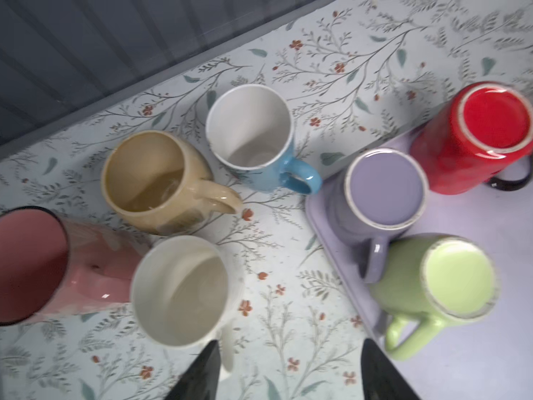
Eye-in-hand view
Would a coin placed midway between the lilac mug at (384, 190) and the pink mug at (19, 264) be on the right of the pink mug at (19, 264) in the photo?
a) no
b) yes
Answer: b)
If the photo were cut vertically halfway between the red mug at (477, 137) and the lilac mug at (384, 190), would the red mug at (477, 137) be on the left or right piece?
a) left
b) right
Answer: b)
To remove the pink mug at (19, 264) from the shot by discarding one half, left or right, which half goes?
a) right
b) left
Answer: b)
